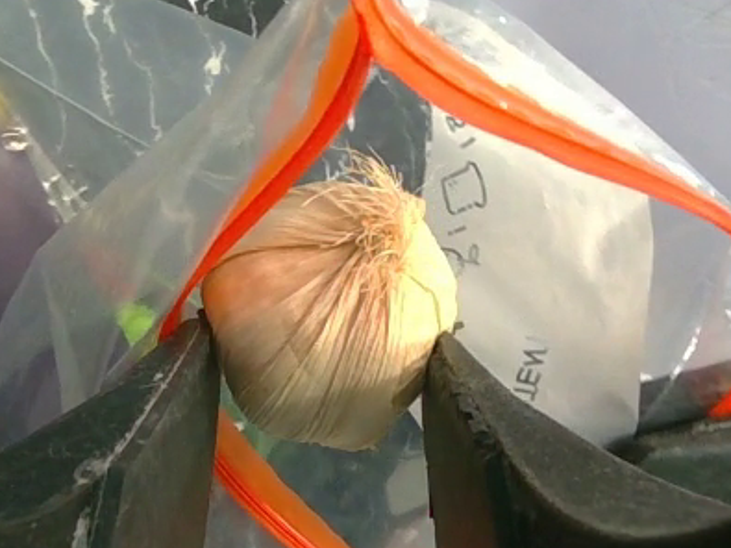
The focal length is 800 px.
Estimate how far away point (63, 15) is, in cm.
32.8
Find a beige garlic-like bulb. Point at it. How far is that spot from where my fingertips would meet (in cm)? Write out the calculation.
Where the fingertips would meet: pixel (319, 347), depth ≈ 14.9 cm
Beige garlic-like bulb: pixel (328, 323), depth ≈ 12.4 cm
Forward = object depth − fingertip depth = 12.4 − 14.9 = -2.5 cm
Right of the fingertips ≈ 0.2 cm
Down from the fingertips ≈ -0.7 cm
Total distance = √(forward² + right² + down²) = √((-2.5)² + 0.2² + (-0.7)²) = 2.6 cm
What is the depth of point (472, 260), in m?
0.14
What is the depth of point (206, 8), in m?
0.40
